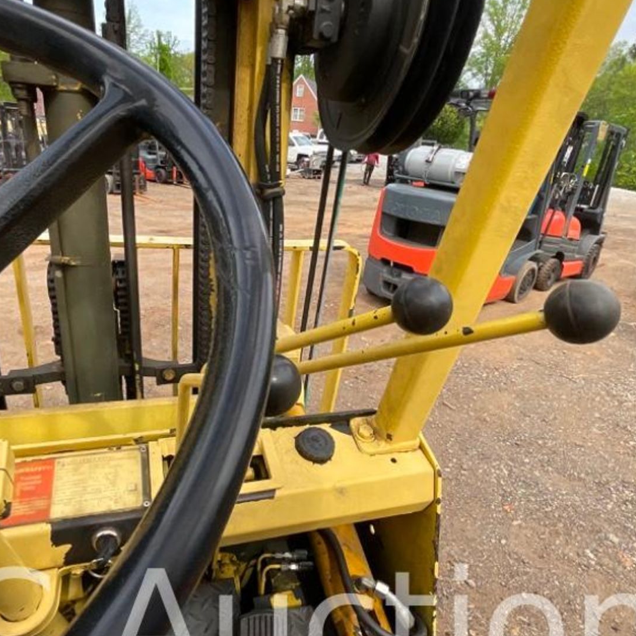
**Question:** How far from the yellow painted metal bar at 427,342 is the hydraulic hose at 362,612? In cm, please. No need to be exact. Don't use digits.
**Answer:** thirty-four centimetres

**Question:** depth of the yellow painted metal bar at 427,342
In cm, please. No need to be exact. Don't use digits.
**Answer:** fifty-one centimetres

